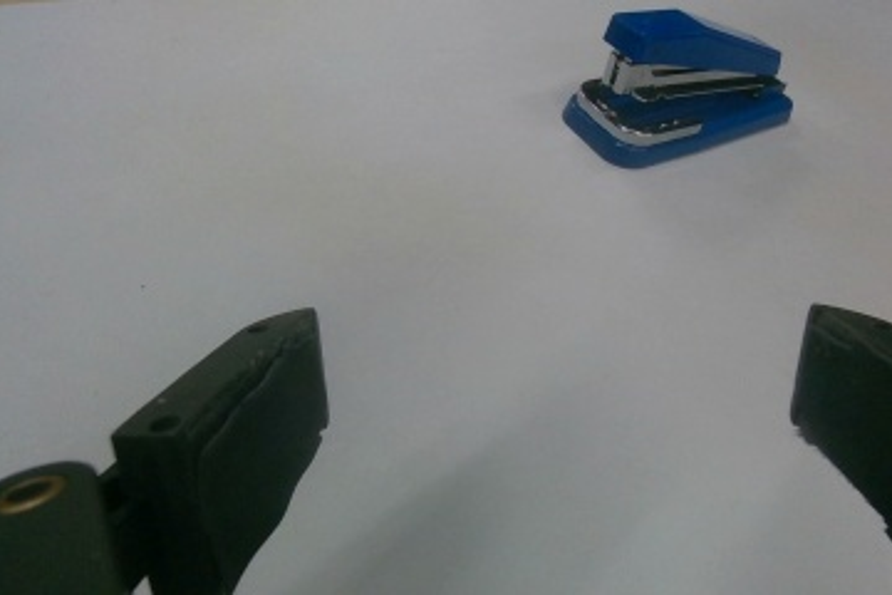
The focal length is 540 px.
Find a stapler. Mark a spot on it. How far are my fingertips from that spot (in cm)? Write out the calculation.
Where the fingertips would meet: at (551, 333), depth ≈ 11.4 cm
Stapler: at (685, 92), depth ≈ 26.4 cm
Forward = object depth - fingertip depth = 26.4 - 11.4 = 15.0 cm
Right of the fingertips ≈ 7.9 cm
Down from the fingertips ≈ -10.8 cm
Straight-line distance = sqrt(forward^2 + right^2 + down^2) = sqrt(15.0^2 + 7.9^2 + (-10.8)^2) = 20.1 cm
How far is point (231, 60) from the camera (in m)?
0.276
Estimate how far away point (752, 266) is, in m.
0.224
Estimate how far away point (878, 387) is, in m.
0.074
